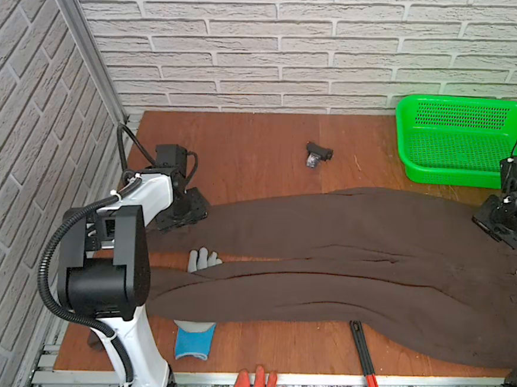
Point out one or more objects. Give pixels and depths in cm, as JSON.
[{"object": "small black clamp part", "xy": [315, 154], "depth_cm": 114.1}]
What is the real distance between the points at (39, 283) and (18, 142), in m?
0.478
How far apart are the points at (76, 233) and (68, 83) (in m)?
0.624
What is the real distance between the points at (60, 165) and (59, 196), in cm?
7.0
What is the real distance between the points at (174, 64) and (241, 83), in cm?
18.4
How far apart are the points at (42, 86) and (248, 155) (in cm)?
49.3
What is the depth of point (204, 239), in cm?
100.2
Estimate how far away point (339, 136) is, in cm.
122.4
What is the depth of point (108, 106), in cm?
120.1
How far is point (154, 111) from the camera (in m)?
1.255
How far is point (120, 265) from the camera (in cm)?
52.0
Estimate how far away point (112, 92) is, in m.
1.183
